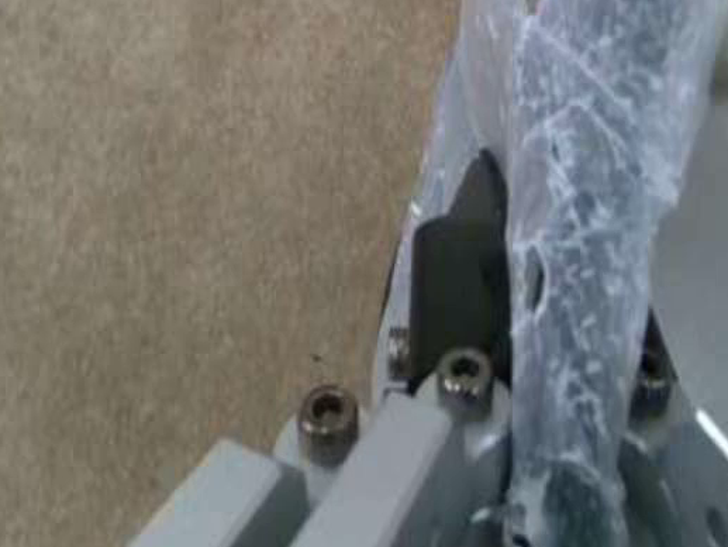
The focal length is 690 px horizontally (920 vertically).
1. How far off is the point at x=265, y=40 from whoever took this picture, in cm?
Somewhere near 49.1 cm.
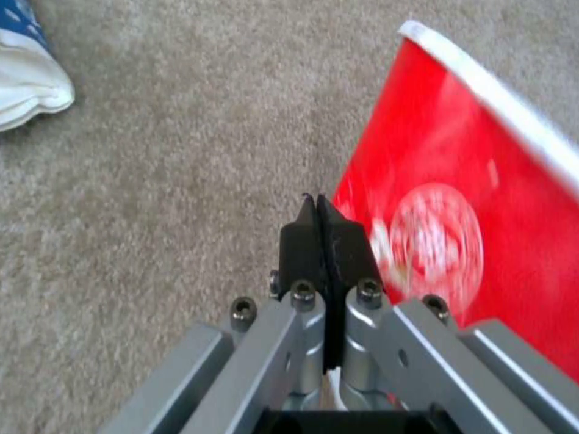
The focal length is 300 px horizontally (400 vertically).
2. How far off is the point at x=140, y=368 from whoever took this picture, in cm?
Somewhere near 15.9 cm.
